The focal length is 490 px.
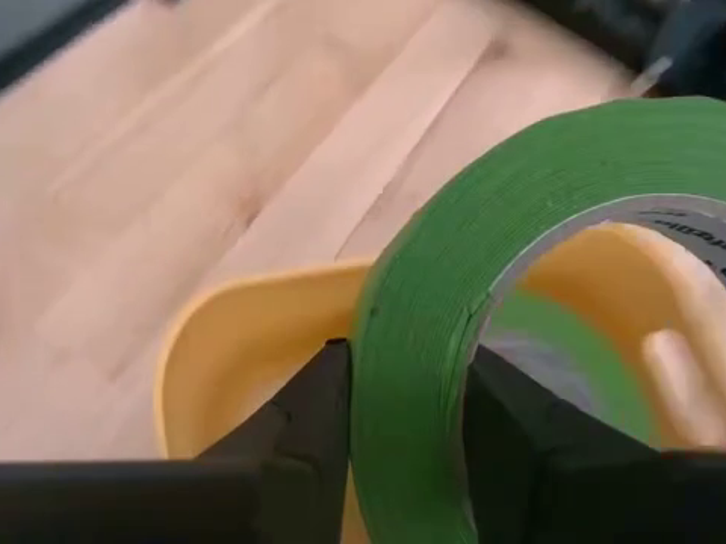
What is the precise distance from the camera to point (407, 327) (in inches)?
3.38

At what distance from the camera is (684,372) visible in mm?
198

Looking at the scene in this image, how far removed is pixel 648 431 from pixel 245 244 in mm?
197

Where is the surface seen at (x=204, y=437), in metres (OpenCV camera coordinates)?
(-0.060, 0.063, 0.184)

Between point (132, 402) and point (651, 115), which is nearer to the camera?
point (651, 115)

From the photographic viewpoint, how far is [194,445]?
16.6cm

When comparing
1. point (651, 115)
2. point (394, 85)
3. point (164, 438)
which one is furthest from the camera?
point (394, 85)

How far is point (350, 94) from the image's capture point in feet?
1.00

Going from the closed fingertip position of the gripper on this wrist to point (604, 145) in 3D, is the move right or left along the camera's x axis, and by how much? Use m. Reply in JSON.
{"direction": "right", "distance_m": 0.034}

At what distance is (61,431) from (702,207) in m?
0.23

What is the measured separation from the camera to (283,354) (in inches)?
8.34

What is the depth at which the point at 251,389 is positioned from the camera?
216 millimetres

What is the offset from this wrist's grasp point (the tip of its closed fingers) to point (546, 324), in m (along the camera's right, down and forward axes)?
(0.065, 0.002, 0.086)

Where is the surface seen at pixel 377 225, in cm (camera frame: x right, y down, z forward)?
(0.8, -2.5, 27.1)

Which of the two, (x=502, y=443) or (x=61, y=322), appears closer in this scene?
(x=502, y=443)

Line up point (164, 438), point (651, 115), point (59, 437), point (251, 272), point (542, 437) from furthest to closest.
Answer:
1. point (251, 272)
2. point (59, 437)
3. point (164, 438)
4. point (651, 115)
5. point (542, 437)

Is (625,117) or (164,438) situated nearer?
(625,117)

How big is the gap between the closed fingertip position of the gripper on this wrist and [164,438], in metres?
0.07

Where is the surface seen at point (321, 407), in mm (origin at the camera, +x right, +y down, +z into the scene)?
(-6, 20, 72)

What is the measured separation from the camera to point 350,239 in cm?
26.4

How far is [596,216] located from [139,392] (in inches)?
7.70

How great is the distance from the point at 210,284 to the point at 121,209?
6.1cm

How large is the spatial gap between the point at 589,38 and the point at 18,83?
381 mm

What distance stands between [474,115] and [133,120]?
0.681 ft

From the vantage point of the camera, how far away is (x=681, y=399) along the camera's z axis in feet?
0.65

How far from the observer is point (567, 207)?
86 millimetres

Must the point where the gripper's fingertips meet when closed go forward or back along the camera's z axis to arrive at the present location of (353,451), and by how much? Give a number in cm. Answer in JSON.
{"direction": "back", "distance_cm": 2.3}
